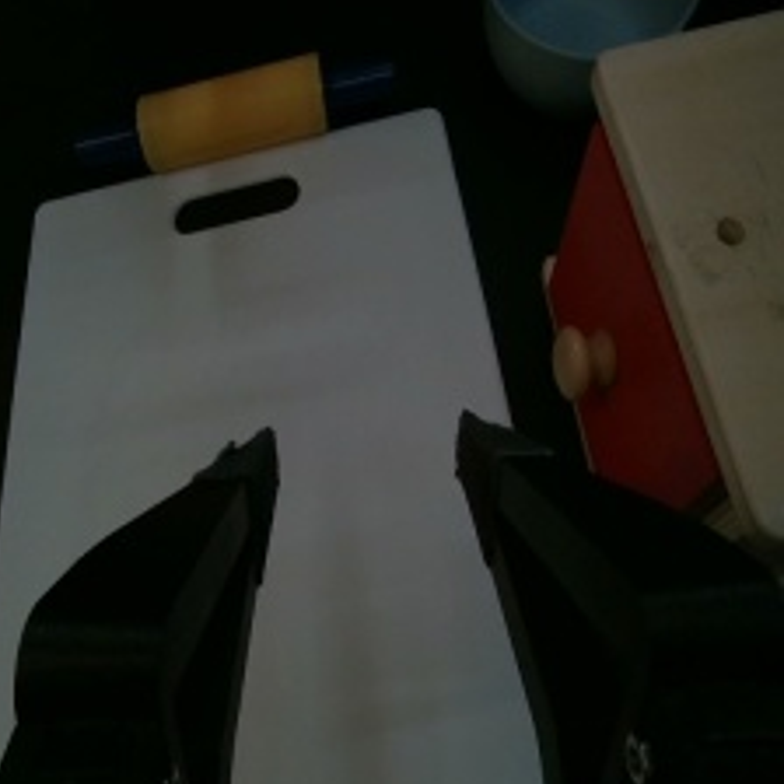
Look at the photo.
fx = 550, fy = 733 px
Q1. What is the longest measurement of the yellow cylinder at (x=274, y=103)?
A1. Looks like 106 mm.

